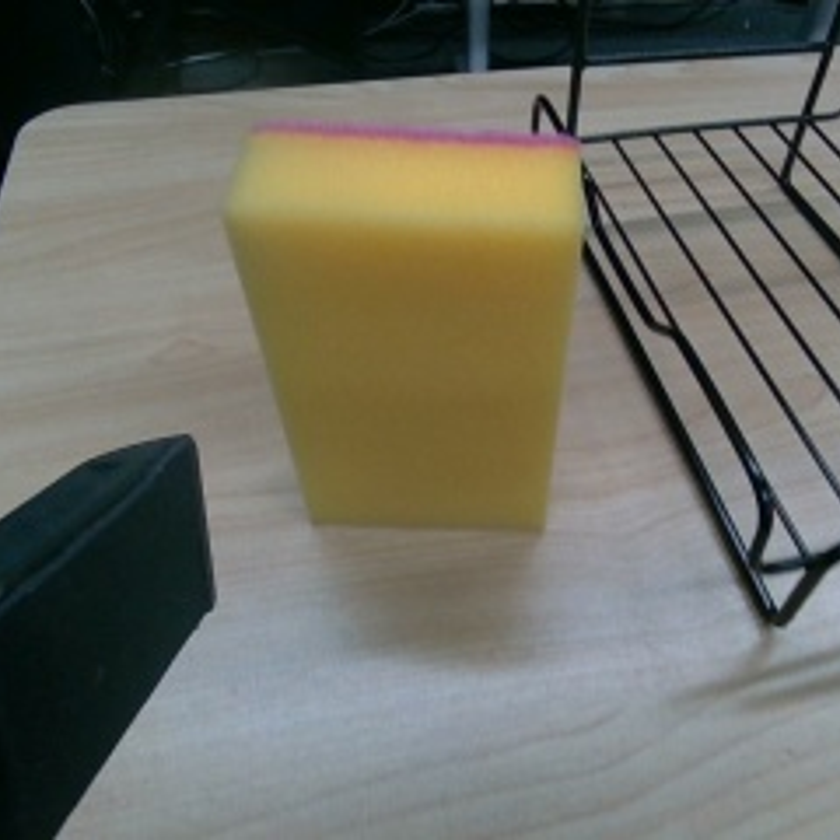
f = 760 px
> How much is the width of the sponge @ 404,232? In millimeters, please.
roughly 67mm
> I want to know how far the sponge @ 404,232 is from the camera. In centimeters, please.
roughly 14.4cm
